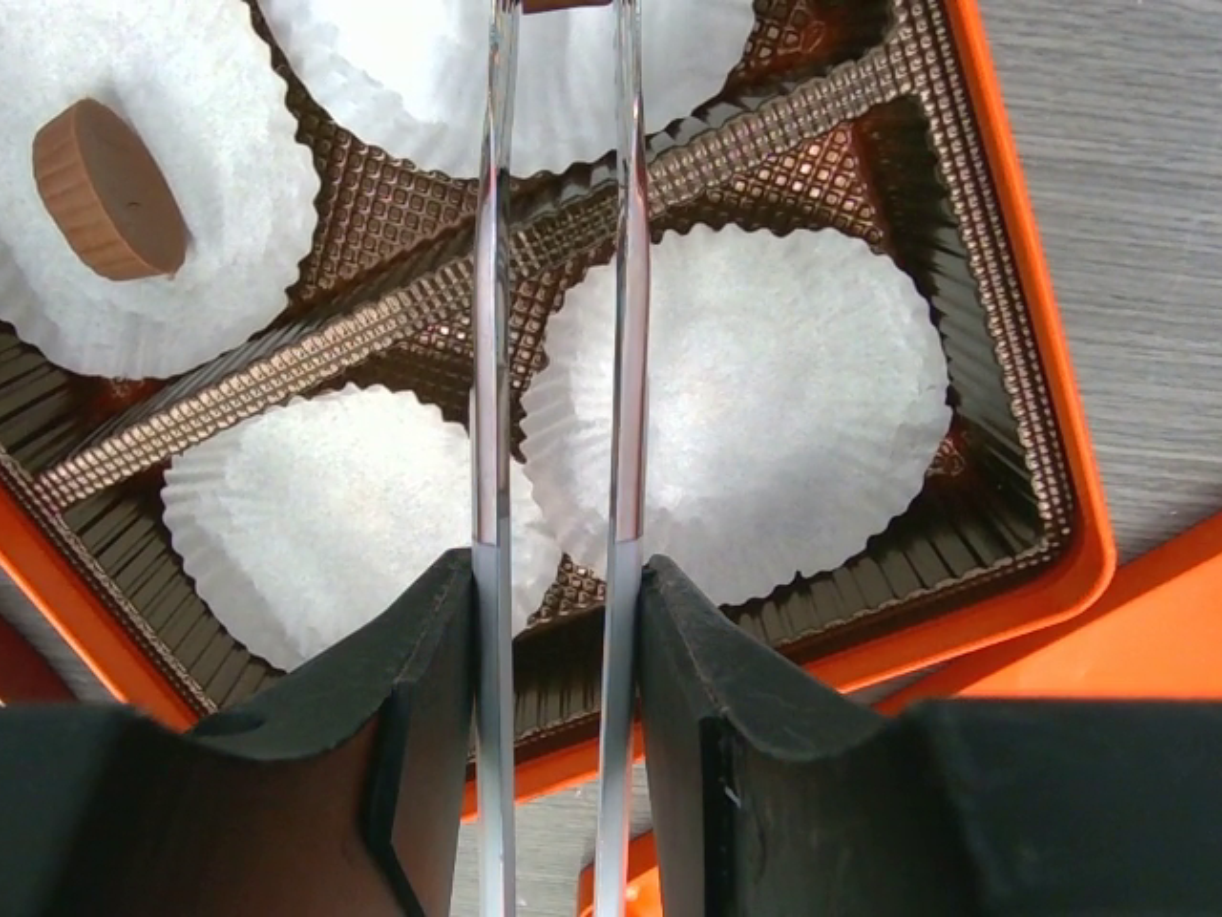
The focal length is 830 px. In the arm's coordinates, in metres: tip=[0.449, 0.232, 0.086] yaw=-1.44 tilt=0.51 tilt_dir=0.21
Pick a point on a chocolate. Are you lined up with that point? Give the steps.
Chocolate: at (100, 180)
Where the gripper would land: (565, 474)
Error right in the image: about -0.094 m
Error up in the image: about 0.066 m
Image right, in the arm's axes = (cos(yaw), sin(yaw)) = (cos(-1.44), sin(-1.44)) = (0.130, -0.991)
Image up, in the arm's axes = (-sin(yaw), cos(yaw)) = (0.991, 0.130)
Move = error right * image right + error up * image up = -0.094 * (0.130, -0.991) + 0.066 * (0.991, 0.130) = (0.053, 0.102) m
New position = tip + move = (0.449, 0.232) + (0.053, 0.102) = (0.502, 0.334) m
Length of the move = sqrt(0.053^2 + 0.102^2) = 0.115 m
Lined up (within 0.02 m)? 0.115 >= 0.02, so no
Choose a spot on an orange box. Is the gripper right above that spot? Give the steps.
Orange box: at (1011, 535)
Where the gripper would land: (565, 474)
Error right in the image: about 0.095 m
Error up in the image: about -0.006 m
Image right, in the arm's axes = (cos(yaw), sin(yaw)) = (cos(-1.44), sin(-1.44)) = (0.130, -0.991)
Image up, in the arm's axes = (-sin(yaw), cos(yaw)) = (0.991, 0.130)
Move = error right * image right + error up * image up = 0.095 * (0.130, -0.991) + (-0.006) * (0.991, 0.130) = (0.006, -0.095) m
New position = tip + move = (0.449, 0.232) + (0.006, -0.095) = (0.455, 0.137) m
Length of the move = sqrt(0.006^2 + (-0.095)^2) = 0.095 m
Lined up (within 0.02 m)? 0.095 >= 0.02, so no
